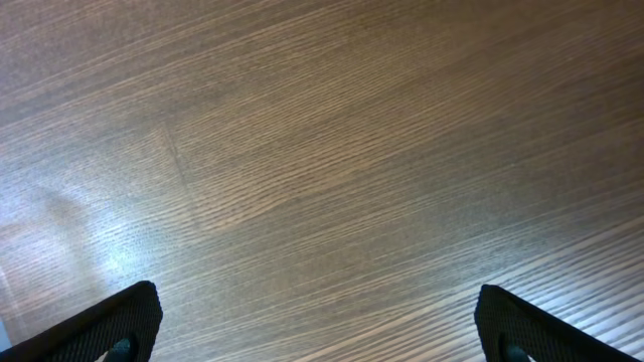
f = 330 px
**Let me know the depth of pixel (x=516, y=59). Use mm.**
Pixel (x=516, y=59) sits about 266 mm away.

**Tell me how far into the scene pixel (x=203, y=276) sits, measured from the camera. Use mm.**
I'd estimate 263 mm.

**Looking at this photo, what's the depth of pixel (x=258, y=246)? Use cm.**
About 26 cm from the camera.

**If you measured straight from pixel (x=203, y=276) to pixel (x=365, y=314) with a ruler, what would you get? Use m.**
Approximately 0.13 m.

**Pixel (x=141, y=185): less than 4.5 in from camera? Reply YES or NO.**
NO

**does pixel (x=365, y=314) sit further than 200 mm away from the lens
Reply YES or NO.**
YES

